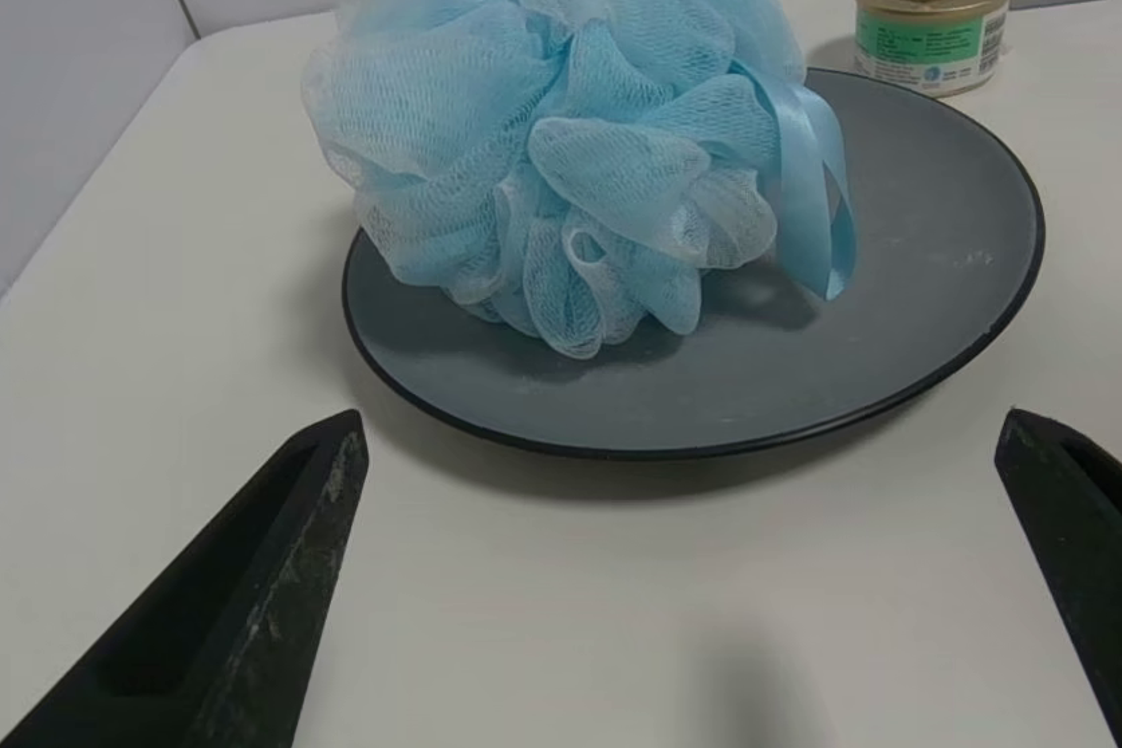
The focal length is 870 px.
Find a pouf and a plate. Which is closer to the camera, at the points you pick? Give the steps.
Pouf: pixel (573, 156), depth ≈ 21.0 cm
Plate: pixel (908, 276), depth ≈ 26.8 cm
Depths: 21.0 < 26.8
Answer: pouf
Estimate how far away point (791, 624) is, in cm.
20.5
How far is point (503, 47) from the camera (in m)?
0.206
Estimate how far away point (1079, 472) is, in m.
0.102
